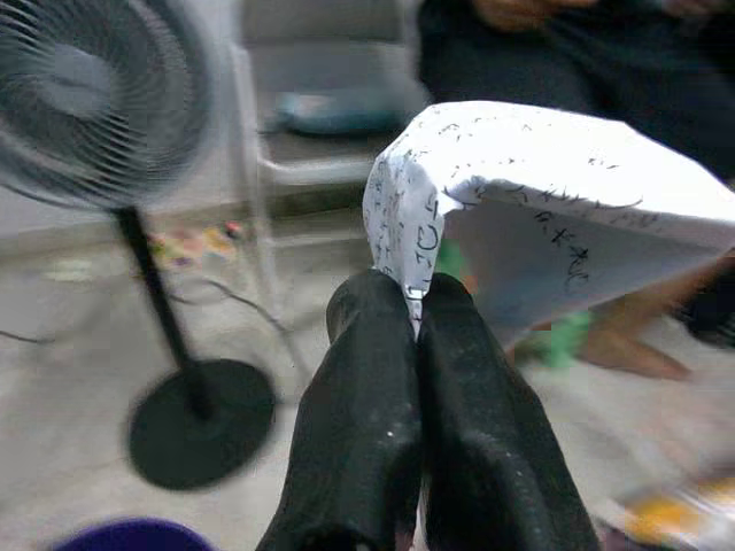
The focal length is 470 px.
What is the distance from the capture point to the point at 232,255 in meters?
1.285

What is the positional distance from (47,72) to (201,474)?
0.651 meters

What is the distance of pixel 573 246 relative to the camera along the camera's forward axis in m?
0.093

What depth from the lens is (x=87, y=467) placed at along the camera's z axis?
82.5cm

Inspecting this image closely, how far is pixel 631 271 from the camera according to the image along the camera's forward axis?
3.62 inches

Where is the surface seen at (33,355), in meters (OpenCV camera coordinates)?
(-0.707, 0.173, 0.987)

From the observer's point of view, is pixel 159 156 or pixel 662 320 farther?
pixel 662 320

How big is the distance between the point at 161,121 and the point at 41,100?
0.336ft

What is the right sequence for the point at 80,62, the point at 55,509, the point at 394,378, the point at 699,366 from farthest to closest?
the point at 699,366 > the point at 55,509 > the point at 80,62 > the point at 394,378

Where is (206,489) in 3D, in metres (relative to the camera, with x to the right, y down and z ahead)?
(-0.277, 0.372, 0.801)

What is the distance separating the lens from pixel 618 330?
0.942m

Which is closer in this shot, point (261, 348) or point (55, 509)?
point (55, 509)

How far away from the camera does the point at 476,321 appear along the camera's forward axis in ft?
0.229

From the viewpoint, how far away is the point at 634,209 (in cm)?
7.1

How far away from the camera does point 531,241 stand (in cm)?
9.5

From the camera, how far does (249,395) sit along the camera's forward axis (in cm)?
90.7

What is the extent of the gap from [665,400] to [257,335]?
34.01 inches

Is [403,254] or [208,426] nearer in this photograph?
[403,254]

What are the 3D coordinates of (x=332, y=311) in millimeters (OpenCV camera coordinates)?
(-6, 7, 85)

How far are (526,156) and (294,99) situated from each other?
1015 millimetres

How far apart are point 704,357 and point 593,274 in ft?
3.832

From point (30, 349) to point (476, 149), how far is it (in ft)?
3.939

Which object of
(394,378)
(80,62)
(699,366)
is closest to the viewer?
(394,378)
